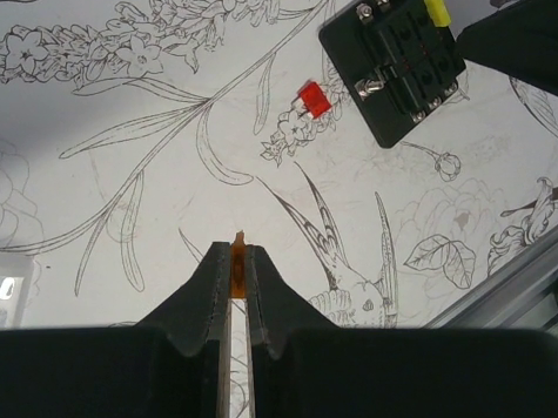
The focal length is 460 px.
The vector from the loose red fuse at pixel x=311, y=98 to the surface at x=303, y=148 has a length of 0.030 metres.
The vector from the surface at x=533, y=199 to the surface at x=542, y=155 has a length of 0.034 metres.
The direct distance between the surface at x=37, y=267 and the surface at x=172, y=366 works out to 0.217 metres.
